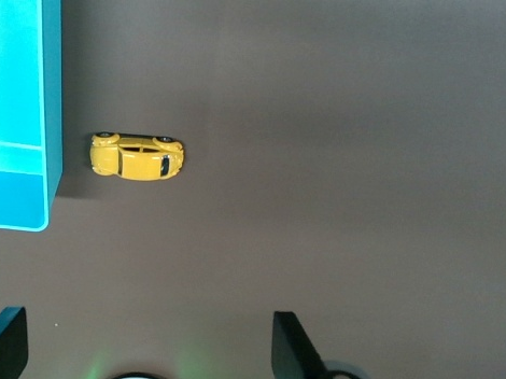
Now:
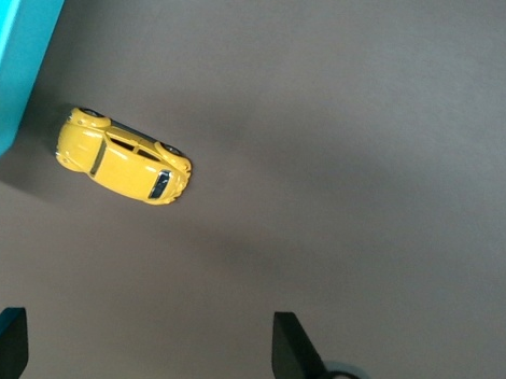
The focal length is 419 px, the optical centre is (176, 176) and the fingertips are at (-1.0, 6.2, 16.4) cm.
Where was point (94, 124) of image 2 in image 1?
[109, 142]
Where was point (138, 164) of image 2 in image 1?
[145, 158]
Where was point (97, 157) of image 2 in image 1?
[119, 162]
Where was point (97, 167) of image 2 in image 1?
[121, 168]
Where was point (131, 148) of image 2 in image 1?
[138, 149]
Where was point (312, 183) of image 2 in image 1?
[267, 129]
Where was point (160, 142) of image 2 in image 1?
[156, 137]
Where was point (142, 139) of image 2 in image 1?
[143, 139]
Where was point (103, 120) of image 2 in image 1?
[114, 136]
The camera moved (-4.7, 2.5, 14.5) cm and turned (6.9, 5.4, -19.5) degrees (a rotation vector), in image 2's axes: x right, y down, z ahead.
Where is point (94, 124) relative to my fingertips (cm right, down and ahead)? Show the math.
Match in image 1: (109, 142)
Lens distortion: small
Without the rotation = (109, 142) rotated by (-6.9, -5.4, 19.5) degrees = (76, 164)
Parallax in y = 164 − 124 = 40 px
Pixels from centre = 164 − 176 = -12 px
Depth = (focal length × move down − pixels from centre × move ahead) / parallax = (419 × 2.5 − (-12) × 14.5) / 40 = (1047.5 − (-174)) / 40 = 1221.5 / 40 = 30.5 cm
Right of the camera = (x − centre x) × depth / focal length = (94 − 176) × 30.5 / 419 = -6.0 cm
Down from the camera = (y − centre y) × depth / focal length = (124 − 176) × 30.5 / 419 = -3.8 cm
From the fingertips = (right, down, depth) − fingertips = (-6.0, -3.8, 30.5) − (-1.0, 6.2, 16.4) = (-5.0, -10.0, 14.1) cm
Between the fingers? no
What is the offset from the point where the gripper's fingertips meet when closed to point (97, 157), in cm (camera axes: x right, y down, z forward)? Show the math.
Match in image 1: (119, 162)
Lens distortion: small
Without the rotation = (119, 162) rotated by (-6.9, -5.4, 19.5) degrees = (78, 186)
Parallax in y = 186 − 157 = 29 px
Pixels from centre = 186 − 176 = 10 px
Depth = (focal length × move down − pixels from centre × move ahead) / parallax = (419 × 2.5 − 10 × 14.5) / 29 = (1047.5 − 145) / 29 = 902.5 / 29 = 31.1 cm
Right of the camera = (x − centre x) × depth / focal length = (97 − 176) × 31.1 / 419 = -5.9 cm
Down from the camera = (y − centre y) × depth / focal length = (157 − 176) × 31.1 / 419 = -1.4 cm
From the fingertips = (right, down, depth) − fingertips = (-5.9, -1.4, 31.1) − (-1.0, 6.2, 16.4) = (-4.9, -7.6, 14.7) cm
Between the fingers? no
